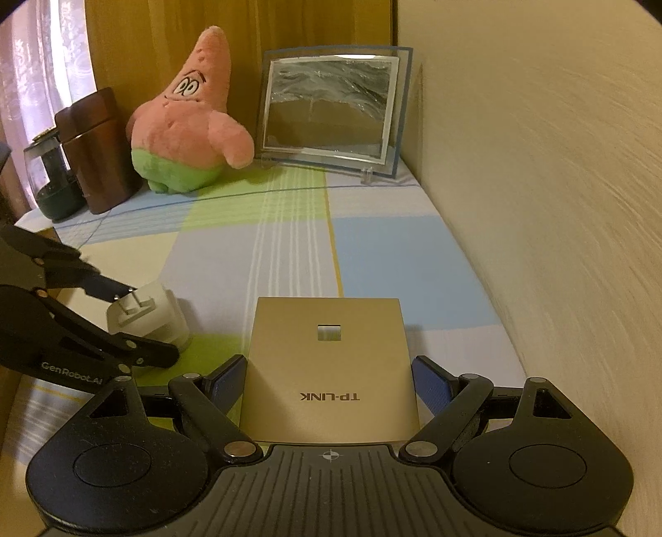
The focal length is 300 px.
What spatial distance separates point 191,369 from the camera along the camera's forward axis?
0.196 metres

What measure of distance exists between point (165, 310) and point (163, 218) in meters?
0.210

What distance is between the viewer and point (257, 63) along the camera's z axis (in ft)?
1.219

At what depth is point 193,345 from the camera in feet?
0.691

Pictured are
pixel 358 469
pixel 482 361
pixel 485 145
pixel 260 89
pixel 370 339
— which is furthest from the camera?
pixel 260 89

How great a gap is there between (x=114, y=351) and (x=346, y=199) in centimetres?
28.1

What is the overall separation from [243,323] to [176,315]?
0.051 m

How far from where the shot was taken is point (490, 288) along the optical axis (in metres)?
0.230

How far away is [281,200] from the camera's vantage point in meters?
0.351

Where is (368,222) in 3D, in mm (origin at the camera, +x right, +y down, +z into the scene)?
(39, -64, 309)

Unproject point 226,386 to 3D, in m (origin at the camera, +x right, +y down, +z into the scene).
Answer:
(-0.039, 0.038, 0.109)

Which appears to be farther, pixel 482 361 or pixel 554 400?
pixel 482 361

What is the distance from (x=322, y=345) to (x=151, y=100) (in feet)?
1.478

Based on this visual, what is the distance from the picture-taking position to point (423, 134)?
344 millimetres

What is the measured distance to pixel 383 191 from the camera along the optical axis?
35.4cm

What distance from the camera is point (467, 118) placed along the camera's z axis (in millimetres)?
228

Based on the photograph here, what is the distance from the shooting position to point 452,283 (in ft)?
0.797

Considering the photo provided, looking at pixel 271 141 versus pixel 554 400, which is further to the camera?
pixel 271 141

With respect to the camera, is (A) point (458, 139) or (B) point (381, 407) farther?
(A) point (458, 139)

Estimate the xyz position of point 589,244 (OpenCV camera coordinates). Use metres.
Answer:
(0.135, -0.021, 0.117)

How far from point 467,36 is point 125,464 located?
33.0cm

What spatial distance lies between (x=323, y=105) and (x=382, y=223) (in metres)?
0.191

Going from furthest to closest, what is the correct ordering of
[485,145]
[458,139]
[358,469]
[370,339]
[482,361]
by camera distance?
[458,139] → [485,145] → [482,361] → [370,339] → [358,469]
